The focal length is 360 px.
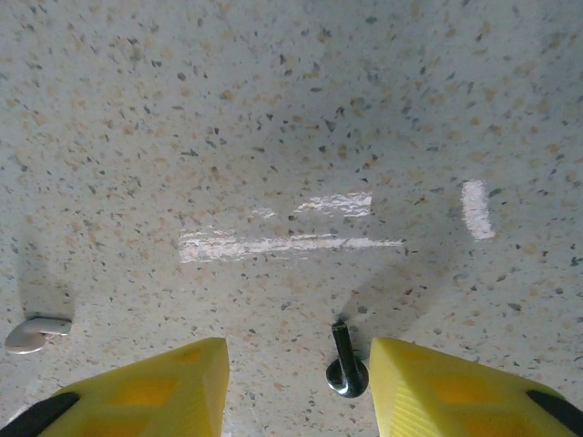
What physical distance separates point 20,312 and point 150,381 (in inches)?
5.57

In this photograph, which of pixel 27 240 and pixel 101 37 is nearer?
pixel 101 37

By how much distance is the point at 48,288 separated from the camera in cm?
15.6

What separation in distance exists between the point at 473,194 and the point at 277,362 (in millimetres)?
103

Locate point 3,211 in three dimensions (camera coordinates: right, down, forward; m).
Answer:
(-0.113, -0.004, 0.138)

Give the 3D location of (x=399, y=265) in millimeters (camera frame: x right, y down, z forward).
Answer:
(35, 14, 118)

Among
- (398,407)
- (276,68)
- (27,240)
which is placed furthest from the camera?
(27,240)

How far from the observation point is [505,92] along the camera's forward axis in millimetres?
88

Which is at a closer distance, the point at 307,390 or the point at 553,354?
the point at 553,354

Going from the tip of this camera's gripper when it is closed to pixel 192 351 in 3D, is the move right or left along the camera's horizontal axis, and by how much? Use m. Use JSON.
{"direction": "left", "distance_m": 0.024}

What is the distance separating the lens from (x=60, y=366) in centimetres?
18.5

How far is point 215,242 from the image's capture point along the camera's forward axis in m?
0.127

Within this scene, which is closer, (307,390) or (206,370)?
(206,370)

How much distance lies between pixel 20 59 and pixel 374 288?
133 mm

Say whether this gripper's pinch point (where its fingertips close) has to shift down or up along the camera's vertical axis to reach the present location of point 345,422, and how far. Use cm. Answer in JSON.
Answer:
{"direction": "down", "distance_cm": 5.9}

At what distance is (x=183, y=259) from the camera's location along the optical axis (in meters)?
0.133

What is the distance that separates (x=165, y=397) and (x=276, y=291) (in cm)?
7.2

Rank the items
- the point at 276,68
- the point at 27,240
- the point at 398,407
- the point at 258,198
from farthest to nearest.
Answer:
the point at 27,240, the point at 258,198, the point at 276,68, the point at 398,407

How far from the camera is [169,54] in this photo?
98mm

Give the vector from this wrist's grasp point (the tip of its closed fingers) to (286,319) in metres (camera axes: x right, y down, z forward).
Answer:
(-0.004, 0.003, 0.046)

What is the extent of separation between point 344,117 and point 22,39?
0.317 ft

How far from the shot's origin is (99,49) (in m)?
0.101

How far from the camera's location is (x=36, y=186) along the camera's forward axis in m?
0.129

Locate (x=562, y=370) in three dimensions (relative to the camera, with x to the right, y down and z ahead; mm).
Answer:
(97, 54, 127)

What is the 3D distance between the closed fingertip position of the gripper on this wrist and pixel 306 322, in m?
0.046

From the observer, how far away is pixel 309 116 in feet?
0.327

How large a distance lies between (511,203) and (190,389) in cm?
9.6
